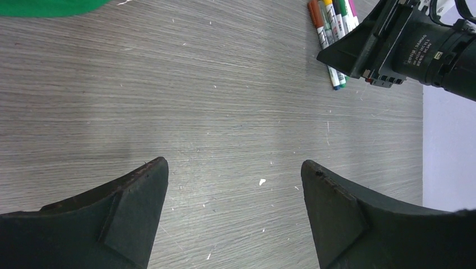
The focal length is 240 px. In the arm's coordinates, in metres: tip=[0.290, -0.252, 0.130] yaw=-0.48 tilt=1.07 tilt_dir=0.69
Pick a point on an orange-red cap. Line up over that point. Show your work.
Orange-red cap: at (316, 22)
Spot straight below the gripper: (169, 160)
Error right in the image ~ 0.212 m
Error up in the image ~ 0.202 m
Image right, in the arm's axes = (cos(yaw), sin(yaw)) = (cos(-0.48), sin(-0.48)) = (0.887, -0.462)
Image up, in the arm's axes = (-sin(yaw), cos(yaw)) = (0.462, 0.887)
Move = error right * image right + error up * image up = 0.212 * (0.887, -0.462) + 0.202 * (0.462, 0.887) = (0.281, 0.081) m
New position = tip + move = (0.290, -0.252) + (0.281, 0.081) = (0.571, -0.171) m
Length of the move = sqrt(0.281**2 + 0.081**2) = 0.292 m
Lined up already (within 0.02 m)? 0.292 >= 0.02, so no
